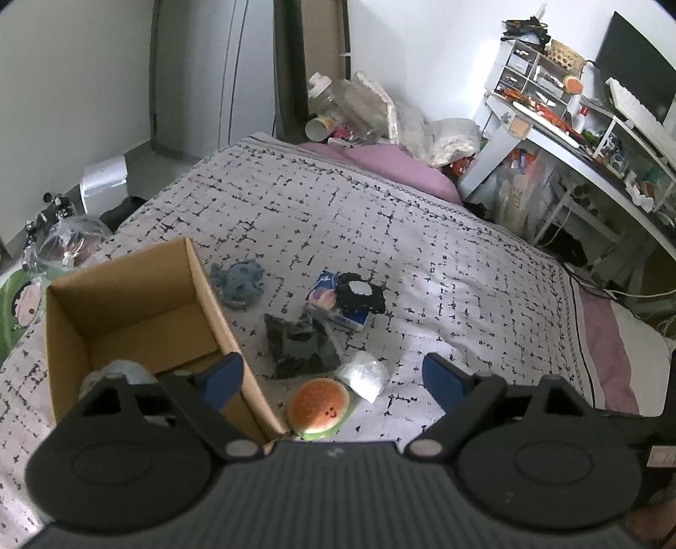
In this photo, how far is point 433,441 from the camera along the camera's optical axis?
2.44 inches

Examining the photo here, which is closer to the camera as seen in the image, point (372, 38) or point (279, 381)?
point (279, 381)

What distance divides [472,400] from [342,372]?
0.216 meters

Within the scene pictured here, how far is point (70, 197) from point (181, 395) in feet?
4.524

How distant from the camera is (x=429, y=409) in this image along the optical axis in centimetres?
28.4

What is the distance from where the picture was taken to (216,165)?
0.503 m

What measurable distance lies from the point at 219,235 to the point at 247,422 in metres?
0.256

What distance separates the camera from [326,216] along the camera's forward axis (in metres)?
0.473

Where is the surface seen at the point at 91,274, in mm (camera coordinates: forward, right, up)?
(223, -220, 7)

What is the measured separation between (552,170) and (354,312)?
89.6 cm

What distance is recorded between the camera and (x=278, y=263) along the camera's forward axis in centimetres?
40.2

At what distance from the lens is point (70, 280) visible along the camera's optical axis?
0.690 ft

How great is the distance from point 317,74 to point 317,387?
703 mm

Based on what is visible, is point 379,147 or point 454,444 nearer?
point 454,444

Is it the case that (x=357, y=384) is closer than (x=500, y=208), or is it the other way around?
(x=357, y=384)

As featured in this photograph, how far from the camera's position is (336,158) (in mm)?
628

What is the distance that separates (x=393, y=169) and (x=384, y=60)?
515mm

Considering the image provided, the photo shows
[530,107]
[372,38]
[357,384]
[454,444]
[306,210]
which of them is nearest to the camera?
[454,444]

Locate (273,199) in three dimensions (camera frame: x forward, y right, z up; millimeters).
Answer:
(476, -95, 129)

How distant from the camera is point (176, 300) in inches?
12.14

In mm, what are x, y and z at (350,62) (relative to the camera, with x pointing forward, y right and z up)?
(864, 53, 734)

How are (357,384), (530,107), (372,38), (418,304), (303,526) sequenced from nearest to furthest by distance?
(303,526)
(357,384)
(418,304)
(530,107)
(372,38)

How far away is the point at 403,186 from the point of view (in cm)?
57.8
